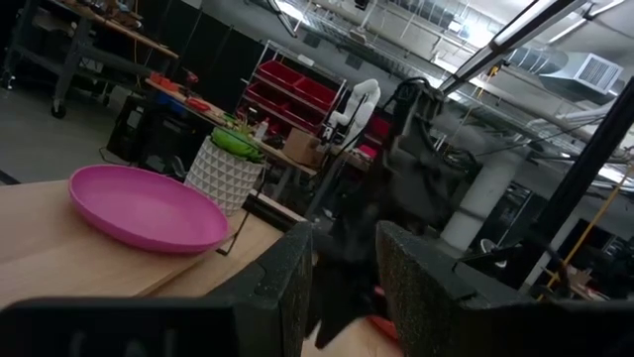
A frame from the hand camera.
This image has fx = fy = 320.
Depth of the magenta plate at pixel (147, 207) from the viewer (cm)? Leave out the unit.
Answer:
44.9
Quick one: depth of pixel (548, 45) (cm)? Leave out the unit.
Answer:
296.1
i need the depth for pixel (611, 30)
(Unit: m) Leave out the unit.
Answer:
2.608
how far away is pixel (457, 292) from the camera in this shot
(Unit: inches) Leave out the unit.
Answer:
2.4
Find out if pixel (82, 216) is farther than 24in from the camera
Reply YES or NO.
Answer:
NO.
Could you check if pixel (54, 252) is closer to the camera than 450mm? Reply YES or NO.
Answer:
YES.
